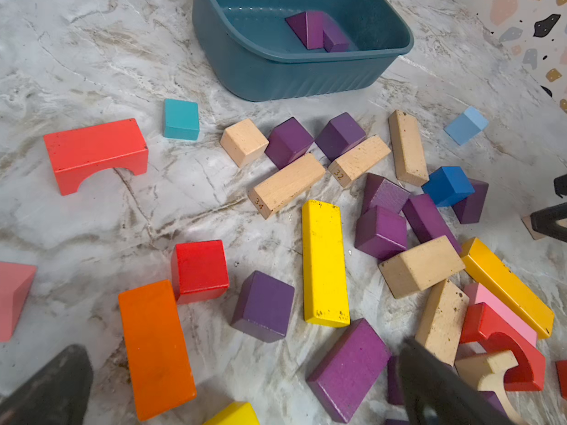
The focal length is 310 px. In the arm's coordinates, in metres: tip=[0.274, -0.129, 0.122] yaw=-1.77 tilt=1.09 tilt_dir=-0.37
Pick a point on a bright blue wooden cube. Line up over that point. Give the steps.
Bright blue wooden cube: pixel (181, 111)
Going straight down, the gripper lands at: (198, 373)
Error right in the picture ≈ -0.028 m
Error up in the picture ≈ 0.174 m
Picture right, in the arm's axes = (cos(yaw), sin(yaw)) = (cos(-1.77), sin(-1.77)) = (-0.198, -0.980)
Picture up, in the arm's axes = (-sin(yaw), cos(yaw)) = (0.980, -0.198)
Move = error right · picture right + error up · picture up = -0.028 · (-0.198, -0.980) + 0.174 · (0.980, -0.198) = (0.176, -0.007) m
New position = tip + move = (0.274, -0.129) + (0.176, -0.007) = (0.450, -0.136) m
Length of the move = √(0.176² + (-0.007)²) = 0.176 m
Already lined up (within 0.02 m)? 0.176 ≥ 0.02, so no
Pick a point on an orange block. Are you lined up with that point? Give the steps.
Orange block: pixel (163, 381)
Going straight down, the gripper lands at: (198, 373)
Error right in the picture ≈ -0.017 m
Error up in the picture ≈ -0.003 m
Picture right, in the arm's axes = (cos(yaw), sin(yaw)) = (cos(-1.77), sin(-1.77)) = (-0.198, -0.980)
Picture up, in the arm's axes = (-sin(yaw), cos(yaw)) = (0.980, -0.198)
Move = error right · picture right + error up · picture up = -0.017 · (-0.198, -0.980) + (-0.003) · (0.980, -0.198) = (0.000, 0.017) m
New position = tip + move = (0.274, -0.129) + (0.000, 0.017) = (0.274, -0.112) m
Length of the move = √(0.000² + 0.017²) = 0.017 m
Lined up (within 0.02 m)? 0.017 < 0.02, so yes
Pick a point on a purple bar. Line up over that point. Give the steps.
Purple bar: pixel (342, 379)
Going straight down, the gripper lands at: (198, 373)
Error right in the picture ≈ 0.094 m
Error up in the picture ≈ 0.000 m
Picture right, in the arm's axes = (cos(yaw), sin(yaw)) = (cos(-1.77), sin(-1.77)) = (-0.198, -0.980)
Picture up, in the arm's axes = (-sin(yaw), cos(yaw)) = (0.980, -0.198)
Move = error right · picture right + error up · picture up = 0.094 · (-0.198, -0.980) + 0.000 · (0.980, -0.198) = (-0.019, -0.092) m
New position = tip + move = (0.274, -0.129) + (-0.019, -0.092) = (0.255, -0.221) m
Length of the move = √((-0.019)² + (-0.092)²) = 0.094 m
Already lined up (within 0.02 m)? 0.094 ≥ 0.02, so no
